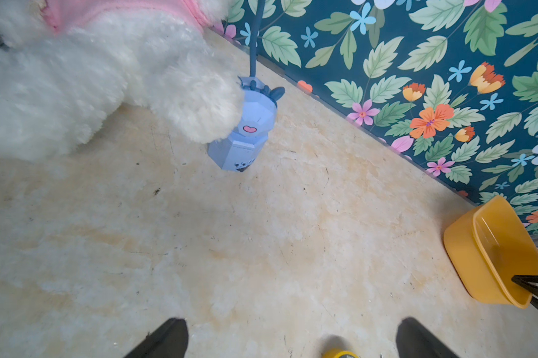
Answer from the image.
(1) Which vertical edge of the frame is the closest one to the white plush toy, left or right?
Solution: left
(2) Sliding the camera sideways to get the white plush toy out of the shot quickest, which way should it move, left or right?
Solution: right
